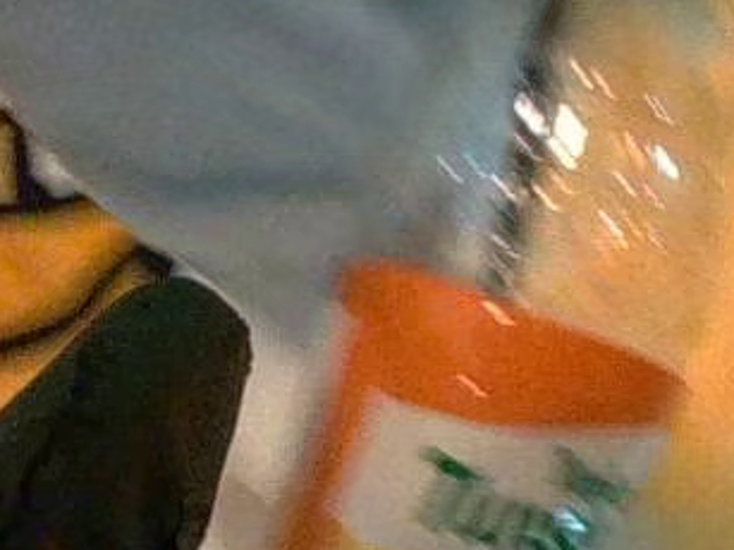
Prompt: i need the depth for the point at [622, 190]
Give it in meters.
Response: 0.145

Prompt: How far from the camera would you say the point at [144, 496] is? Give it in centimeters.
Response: 7.7

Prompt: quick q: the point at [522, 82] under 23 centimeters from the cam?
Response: yes

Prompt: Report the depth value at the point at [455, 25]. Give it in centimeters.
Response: 13.3

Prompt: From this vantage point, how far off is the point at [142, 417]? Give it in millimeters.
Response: 80

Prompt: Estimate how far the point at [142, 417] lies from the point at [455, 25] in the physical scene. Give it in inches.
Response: 3.0

